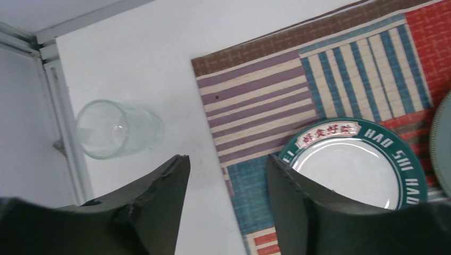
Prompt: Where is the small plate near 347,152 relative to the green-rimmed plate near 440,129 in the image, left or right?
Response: Left

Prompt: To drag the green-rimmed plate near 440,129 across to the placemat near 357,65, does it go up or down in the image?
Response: Up

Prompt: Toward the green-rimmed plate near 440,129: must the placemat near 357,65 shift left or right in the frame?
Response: Right

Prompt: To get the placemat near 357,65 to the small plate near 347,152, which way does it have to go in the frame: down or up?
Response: Down

